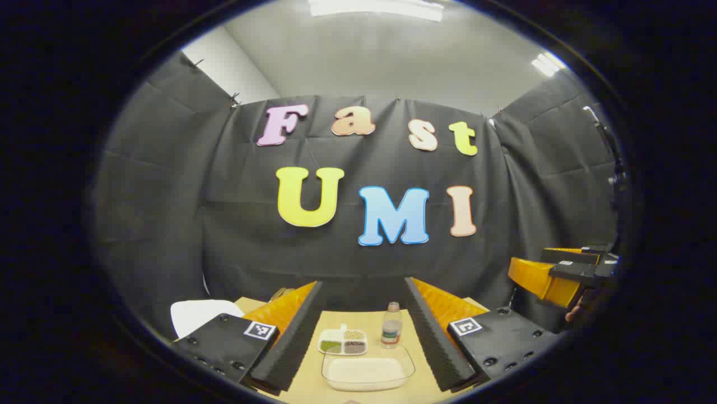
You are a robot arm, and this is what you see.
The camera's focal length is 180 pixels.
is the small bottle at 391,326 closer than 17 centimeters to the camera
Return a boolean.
False
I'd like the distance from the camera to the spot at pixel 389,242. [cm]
About 85.0 centimeters.
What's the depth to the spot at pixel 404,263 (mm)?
About 841 millimeters.
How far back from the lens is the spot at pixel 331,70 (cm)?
About 171.5 centimeters.
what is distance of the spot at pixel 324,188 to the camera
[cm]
About 87.4 centimeters.
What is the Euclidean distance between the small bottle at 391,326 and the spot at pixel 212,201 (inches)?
About 44.3 inches.
